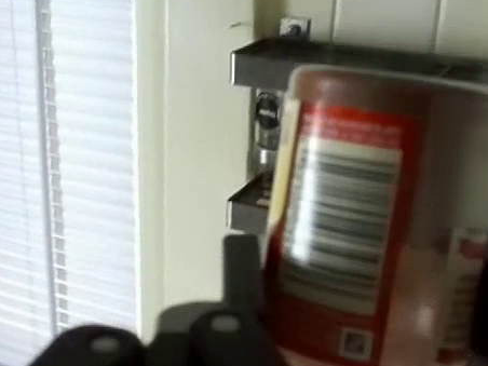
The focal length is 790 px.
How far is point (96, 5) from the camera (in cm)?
84.4
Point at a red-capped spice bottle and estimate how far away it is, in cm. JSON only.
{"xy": [395, 139], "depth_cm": 13.3}
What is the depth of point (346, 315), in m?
0.14
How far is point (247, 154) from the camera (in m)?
0.70
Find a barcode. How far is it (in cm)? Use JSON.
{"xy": [342, 188], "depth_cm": 13.7}
